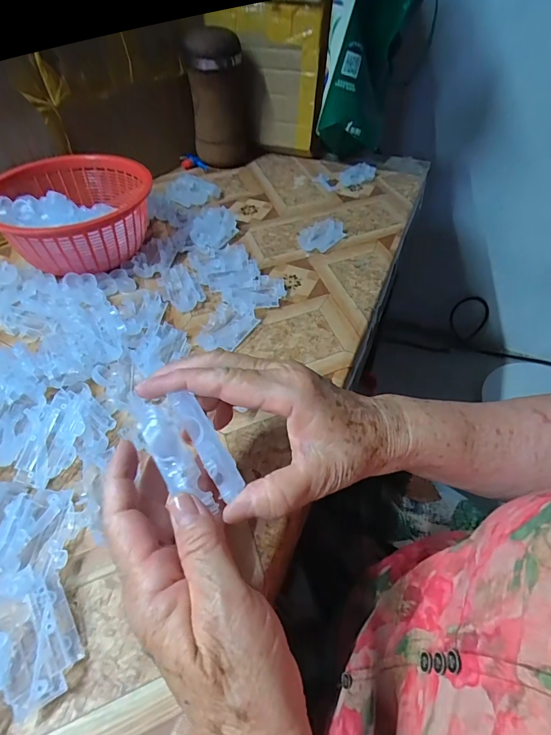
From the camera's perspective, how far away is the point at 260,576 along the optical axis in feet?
0.854

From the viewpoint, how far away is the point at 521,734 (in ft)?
0.560

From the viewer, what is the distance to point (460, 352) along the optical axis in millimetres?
1546

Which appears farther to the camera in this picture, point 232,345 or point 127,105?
point 127,105

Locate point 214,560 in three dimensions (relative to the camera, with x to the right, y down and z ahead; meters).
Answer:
(-0.027, 0.087, 0.181)

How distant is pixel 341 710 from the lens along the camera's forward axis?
1.027 ft

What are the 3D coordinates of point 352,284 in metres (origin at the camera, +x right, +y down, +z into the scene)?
(0.091, -0.099, 0.480)

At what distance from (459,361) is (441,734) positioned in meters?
1.501

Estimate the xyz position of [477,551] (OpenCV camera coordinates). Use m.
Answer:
(0.134, 0.122, 0.266)

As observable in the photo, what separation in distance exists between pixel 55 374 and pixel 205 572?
0.810 feet

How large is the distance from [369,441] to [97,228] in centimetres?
36.4

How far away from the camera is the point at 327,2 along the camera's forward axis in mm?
654

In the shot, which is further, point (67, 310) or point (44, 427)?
point (67, 310)

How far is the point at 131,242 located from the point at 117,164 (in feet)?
0.447

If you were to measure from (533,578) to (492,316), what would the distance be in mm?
1477

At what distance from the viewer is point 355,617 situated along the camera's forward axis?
39.0 cm

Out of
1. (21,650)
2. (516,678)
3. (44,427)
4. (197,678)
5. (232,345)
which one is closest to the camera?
(197,678)

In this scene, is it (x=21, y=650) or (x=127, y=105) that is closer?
(x=21, y=650)

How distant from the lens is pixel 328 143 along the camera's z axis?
2.474 feet

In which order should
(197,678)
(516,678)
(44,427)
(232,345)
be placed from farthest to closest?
(232,345) > (44,427) > (516,678) > (197,678)

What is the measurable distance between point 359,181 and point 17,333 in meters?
0.577

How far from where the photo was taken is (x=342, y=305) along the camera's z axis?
0.453 metres

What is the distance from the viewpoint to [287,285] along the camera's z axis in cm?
48.0
